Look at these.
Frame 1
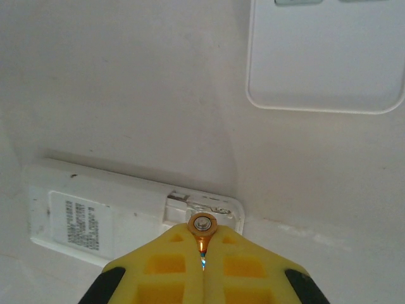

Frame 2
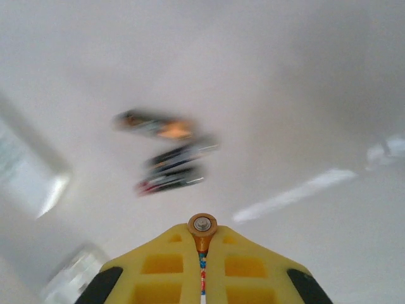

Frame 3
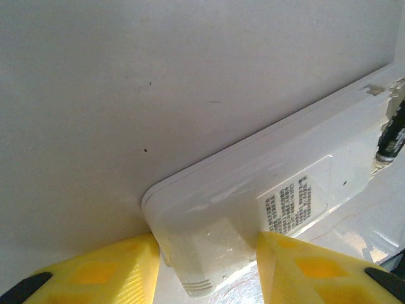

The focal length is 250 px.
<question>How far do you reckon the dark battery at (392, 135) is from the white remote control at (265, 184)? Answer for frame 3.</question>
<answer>7.2 centimeters</answer>
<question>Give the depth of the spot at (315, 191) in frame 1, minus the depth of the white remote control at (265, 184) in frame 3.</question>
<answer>2.9 centimeters</answer>
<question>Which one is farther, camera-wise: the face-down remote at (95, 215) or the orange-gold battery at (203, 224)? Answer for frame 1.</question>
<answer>The face-down remote</answer>
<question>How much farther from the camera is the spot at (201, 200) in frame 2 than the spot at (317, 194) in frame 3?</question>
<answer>5.5 centimeters</answer>
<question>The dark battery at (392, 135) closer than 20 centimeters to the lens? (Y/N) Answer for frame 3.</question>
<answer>Y</answer>
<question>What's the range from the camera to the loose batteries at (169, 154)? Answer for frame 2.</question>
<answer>14.6 centimeters</answer>
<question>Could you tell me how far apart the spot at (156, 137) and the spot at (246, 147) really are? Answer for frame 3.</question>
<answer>3.1 centimeters</answer>
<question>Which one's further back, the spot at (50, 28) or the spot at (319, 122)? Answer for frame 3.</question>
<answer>The spot at (319, 122)</answer>
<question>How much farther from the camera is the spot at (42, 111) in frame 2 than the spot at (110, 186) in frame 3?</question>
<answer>10.8 centimeters</answer>
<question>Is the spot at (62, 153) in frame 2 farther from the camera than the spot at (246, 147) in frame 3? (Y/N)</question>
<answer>Y</answer>
